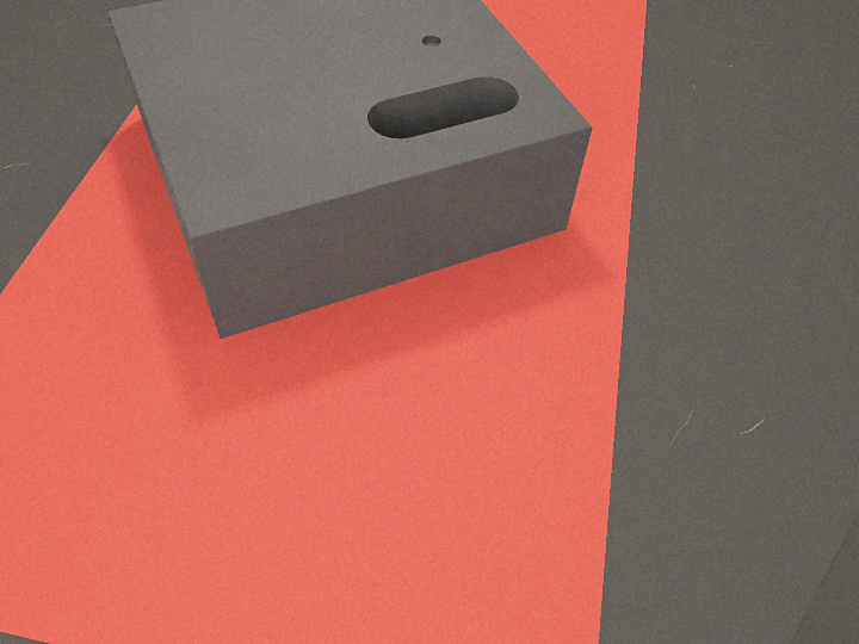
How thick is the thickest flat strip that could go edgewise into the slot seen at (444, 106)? 1.3 inches.
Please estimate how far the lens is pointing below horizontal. 53 deg.
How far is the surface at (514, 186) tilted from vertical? 0 deg.
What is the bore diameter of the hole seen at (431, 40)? 0.4 inches.
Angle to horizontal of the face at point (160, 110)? 0 deg.
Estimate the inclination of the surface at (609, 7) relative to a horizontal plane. 0 deg.
